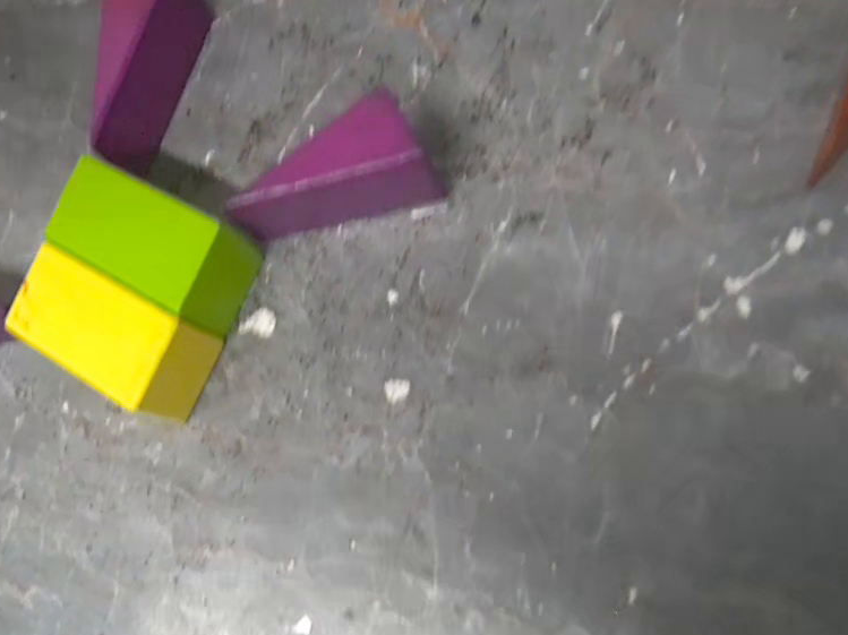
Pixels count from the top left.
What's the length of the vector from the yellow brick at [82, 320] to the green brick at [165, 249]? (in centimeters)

about 3.4 cm

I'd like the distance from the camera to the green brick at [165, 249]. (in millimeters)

about 229 mm

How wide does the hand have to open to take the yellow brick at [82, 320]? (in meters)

about 0.030 m

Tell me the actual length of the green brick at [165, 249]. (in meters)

about 0.065 m

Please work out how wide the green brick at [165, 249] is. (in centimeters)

about 2.9 cm

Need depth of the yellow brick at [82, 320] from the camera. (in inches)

about 9.2 in

